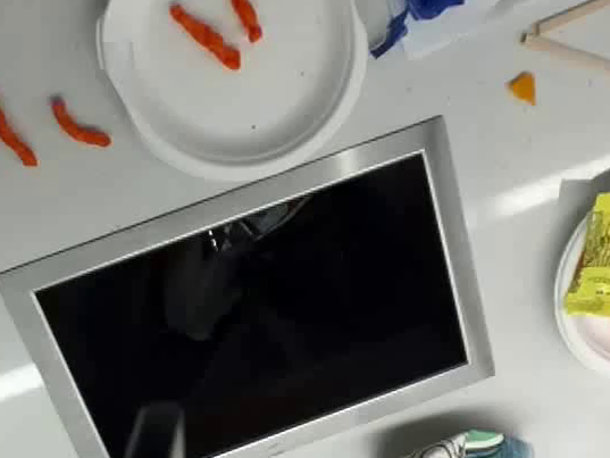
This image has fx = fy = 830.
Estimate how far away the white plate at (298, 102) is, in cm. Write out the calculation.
Real size ≈ 14.9 cm
Edge pixels: (99, 61), (366, 61)
Size in pixels = 366 - 99 = 267 px
Distance = focal length · real size / size in pixels = 830 · 14.9 / 267 = 46.3 cm
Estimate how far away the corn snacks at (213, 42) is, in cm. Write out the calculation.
Real size ≈ 4.8 cm
Edge pixels: (171, 5), (240, 65)
Size in pixels = √((240 - 171)² + (65 - 5)²) = 91 px
Distance = focal length · real size / size in pixels = 830 · 4.8 / 91 = 43.8 cm
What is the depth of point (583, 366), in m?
0.588
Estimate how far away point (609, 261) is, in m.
0.542
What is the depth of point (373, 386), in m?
0.574
